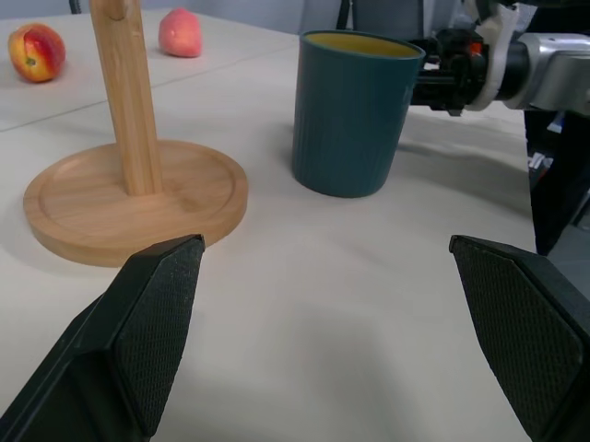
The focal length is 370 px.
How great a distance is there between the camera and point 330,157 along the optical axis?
24.4cm

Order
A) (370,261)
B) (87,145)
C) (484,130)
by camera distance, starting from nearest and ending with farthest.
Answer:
(370,261), (87,145), (484,130)

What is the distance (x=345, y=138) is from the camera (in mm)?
234

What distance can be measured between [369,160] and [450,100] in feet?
0.37

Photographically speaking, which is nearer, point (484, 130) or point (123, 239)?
point (123, 239)

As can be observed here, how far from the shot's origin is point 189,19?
0.51m

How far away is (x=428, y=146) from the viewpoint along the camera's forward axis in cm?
35.1

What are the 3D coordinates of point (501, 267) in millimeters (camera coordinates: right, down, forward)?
(46, 10, 80)

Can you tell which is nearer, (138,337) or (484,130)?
(138,337)

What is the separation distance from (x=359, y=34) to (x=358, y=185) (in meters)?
0.11

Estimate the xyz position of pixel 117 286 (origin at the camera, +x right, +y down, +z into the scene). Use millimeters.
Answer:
(-34, 13, 70)

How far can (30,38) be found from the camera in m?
0.36

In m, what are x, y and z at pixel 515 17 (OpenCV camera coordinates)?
(0.168, -0.157, 0.276)

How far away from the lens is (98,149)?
0.843 ft

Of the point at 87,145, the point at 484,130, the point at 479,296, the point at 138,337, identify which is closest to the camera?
the point at 138,337

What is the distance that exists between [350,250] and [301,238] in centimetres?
3.0

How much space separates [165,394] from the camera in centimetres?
7.5

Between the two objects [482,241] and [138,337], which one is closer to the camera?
[138,337]

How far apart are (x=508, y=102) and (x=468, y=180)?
0.08 meters

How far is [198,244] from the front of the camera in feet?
0.34

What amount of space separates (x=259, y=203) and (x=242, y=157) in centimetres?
6.7

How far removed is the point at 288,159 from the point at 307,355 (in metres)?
0.18

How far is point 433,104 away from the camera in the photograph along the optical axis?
1.000ft
